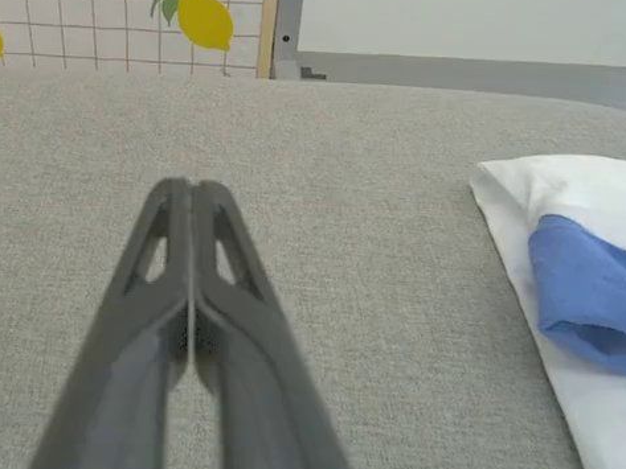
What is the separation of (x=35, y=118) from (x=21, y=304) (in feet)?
0.500

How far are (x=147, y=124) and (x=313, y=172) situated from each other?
10.1 centimetres

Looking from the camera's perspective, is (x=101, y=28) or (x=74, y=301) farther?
(x=101, y=28)

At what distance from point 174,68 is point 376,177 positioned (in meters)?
0.661

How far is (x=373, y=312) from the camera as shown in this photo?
0.946 ft

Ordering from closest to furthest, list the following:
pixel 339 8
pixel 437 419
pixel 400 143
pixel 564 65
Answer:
pixel 437 419 < pixel 400 143 < pixel 339 8 < pixel 564 65

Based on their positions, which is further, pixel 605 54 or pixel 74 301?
pixel 605 54

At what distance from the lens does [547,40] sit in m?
1.164

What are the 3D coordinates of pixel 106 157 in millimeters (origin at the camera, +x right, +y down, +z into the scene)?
(-110, -40, 339)

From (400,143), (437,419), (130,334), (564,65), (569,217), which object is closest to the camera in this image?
(130,334)

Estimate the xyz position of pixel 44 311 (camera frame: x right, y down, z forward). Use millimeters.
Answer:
(-107, 32, 254)

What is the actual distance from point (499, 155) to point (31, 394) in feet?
0.973

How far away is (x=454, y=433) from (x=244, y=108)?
0.764ft

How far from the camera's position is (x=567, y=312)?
0.258 m

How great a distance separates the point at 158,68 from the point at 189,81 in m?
0.547

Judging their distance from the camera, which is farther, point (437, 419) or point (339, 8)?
point (339, 8)

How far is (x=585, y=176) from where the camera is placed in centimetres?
34.5

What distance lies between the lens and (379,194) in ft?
1.166

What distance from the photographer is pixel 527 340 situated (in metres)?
0.295

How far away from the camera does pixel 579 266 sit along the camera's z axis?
0.897 feet

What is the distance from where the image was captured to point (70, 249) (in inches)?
11.14

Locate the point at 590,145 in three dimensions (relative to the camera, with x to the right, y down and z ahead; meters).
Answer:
(0.170, -0.057, 0.447)

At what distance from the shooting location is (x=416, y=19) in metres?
1.113
